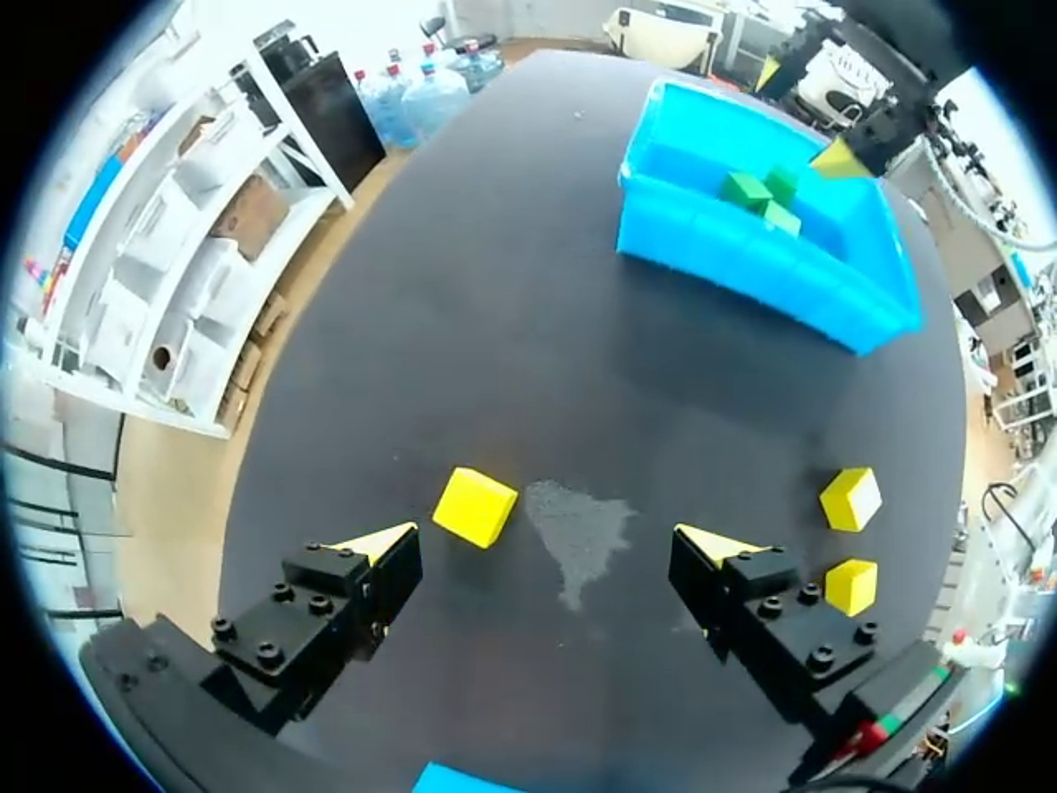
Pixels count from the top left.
Q: Which side of the yellow cube located at (x=474, y=504) would I tap, right or left as seen in the image, to move it farther from the green cube located at (x=744, y=189)?
A: right
Q: Would shifting the yellow cube located at (x=474, y=504) to the right, in the camera's view, reduce its clearance from the green cube located at (x=744, y=189)?
A: yes
Q: If you crop this photo a little at a time from the top edge, which of the green cube located at (x=744, y=189) or the yellow cube located at (x=474, y=504) gets cut off first?
A: the green cube
